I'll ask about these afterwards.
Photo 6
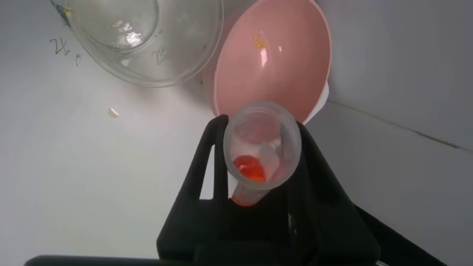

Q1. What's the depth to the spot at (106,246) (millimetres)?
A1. 287 mm

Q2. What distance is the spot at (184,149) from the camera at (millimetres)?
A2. 293 mm

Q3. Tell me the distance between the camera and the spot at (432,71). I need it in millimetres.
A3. 259 mm

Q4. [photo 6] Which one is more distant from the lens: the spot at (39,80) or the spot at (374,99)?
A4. the spot at (374,99)

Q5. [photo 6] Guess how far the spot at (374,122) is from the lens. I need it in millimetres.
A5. 388 mm

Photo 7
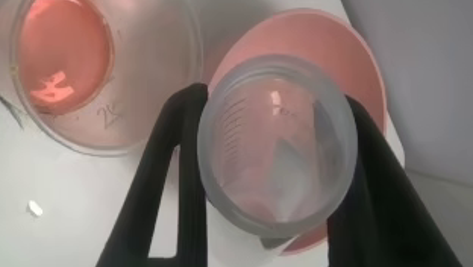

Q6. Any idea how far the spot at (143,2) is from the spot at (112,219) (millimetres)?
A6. 139 mm

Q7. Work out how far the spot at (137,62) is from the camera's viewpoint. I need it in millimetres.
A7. 306 mm

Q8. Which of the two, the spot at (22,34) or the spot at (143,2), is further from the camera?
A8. the spot at (143,2)

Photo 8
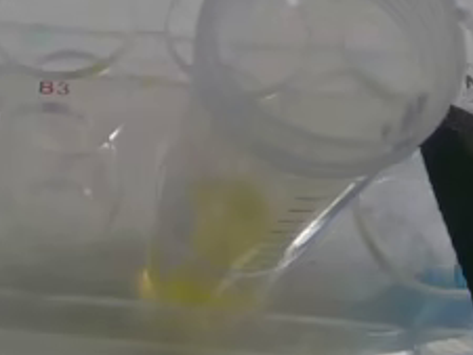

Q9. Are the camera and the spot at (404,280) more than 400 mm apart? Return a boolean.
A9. false

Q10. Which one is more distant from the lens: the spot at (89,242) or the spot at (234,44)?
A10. the spot at (89,242)

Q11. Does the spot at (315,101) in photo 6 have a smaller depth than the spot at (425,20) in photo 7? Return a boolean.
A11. true

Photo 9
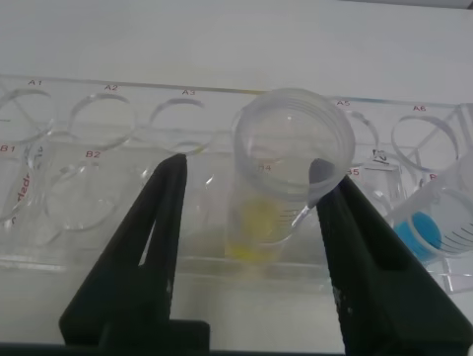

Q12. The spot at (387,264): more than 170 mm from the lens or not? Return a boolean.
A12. false

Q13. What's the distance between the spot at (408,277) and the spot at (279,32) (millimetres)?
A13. 245 mm

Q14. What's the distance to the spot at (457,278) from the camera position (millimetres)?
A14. 191 mm

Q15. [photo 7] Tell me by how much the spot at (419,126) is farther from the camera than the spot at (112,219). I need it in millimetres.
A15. 123 mm

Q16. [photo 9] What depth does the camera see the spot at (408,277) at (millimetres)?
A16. 86 mm

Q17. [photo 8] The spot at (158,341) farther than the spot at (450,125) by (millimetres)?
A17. 69 mm

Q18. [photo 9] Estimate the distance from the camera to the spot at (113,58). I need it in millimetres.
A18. 255 mm

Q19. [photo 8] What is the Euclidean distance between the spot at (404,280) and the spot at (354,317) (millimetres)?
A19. 17 mm

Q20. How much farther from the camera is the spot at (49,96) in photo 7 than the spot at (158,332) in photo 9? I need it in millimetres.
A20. 207 mm

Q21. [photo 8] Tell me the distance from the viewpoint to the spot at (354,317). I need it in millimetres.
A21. 194 mm

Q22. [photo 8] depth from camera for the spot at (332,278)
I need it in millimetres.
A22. 194 mm

